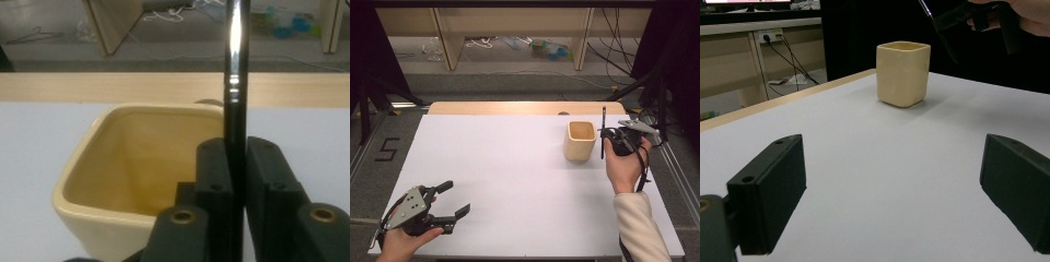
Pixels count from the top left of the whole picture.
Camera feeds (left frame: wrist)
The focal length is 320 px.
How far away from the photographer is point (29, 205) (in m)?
0.30

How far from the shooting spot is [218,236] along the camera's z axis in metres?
0.07

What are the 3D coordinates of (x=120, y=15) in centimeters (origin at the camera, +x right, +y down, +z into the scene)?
(-28.5, -62.2, 179.1)

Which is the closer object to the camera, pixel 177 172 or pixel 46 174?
pixel 177 172

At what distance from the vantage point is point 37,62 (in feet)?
5.97

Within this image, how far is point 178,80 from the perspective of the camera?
430mm

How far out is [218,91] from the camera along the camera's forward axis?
0.40m

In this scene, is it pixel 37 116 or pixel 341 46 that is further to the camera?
pixel 341 46

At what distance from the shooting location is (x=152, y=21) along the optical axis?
6.503 ft

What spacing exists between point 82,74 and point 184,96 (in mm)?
171

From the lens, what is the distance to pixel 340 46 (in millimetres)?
1533

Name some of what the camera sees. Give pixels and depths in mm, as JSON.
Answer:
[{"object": "thin black stick", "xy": [233, 53], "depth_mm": 82}]

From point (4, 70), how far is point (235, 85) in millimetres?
1496

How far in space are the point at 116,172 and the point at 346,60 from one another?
1544mm

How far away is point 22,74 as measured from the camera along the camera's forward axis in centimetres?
51.3

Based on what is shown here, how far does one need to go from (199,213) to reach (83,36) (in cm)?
206.0

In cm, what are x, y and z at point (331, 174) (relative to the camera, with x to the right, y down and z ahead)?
(13.4, 3.7, 26.3)

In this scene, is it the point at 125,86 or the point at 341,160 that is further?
the point at 125,86
